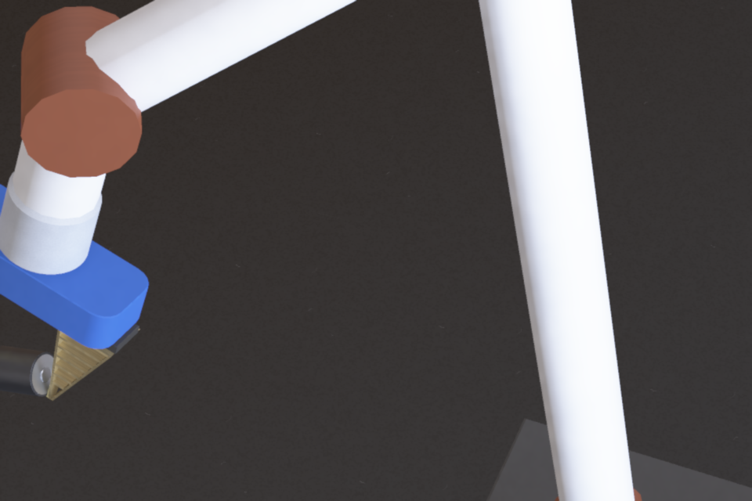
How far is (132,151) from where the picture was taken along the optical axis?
1.311 m

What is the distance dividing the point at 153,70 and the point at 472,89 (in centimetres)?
204.6

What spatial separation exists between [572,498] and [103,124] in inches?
17.16

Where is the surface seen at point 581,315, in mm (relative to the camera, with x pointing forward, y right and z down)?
(1443, 118, 37)

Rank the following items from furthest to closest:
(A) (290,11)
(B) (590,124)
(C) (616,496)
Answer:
(B) (590,124), (C) (616,496), (A) (290,11)

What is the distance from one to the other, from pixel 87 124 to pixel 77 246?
100 mm

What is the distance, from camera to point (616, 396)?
1512 millimetres

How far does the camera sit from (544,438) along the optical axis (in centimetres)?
185.7

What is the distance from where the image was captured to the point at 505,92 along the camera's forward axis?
1.330 metres

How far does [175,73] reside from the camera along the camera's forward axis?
1.289 meters

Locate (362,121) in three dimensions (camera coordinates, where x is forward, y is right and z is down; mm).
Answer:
(3261, -18, -167)

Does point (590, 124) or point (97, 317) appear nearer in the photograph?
point (97, 317)

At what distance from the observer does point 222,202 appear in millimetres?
3141

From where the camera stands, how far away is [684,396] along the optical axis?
2936mm

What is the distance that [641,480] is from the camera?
1.831m

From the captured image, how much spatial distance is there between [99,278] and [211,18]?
0.190 meters

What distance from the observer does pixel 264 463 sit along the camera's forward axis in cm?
283.6

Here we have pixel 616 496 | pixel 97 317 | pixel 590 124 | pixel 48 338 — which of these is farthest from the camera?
pixel 590 124

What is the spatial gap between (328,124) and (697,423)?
663 mm

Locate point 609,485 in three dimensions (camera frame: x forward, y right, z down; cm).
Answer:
(155.3, 14.4, 14.5)

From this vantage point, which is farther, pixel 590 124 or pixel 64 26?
pixel 590 124

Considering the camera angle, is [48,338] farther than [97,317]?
Yes

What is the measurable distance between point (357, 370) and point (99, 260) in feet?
5.104
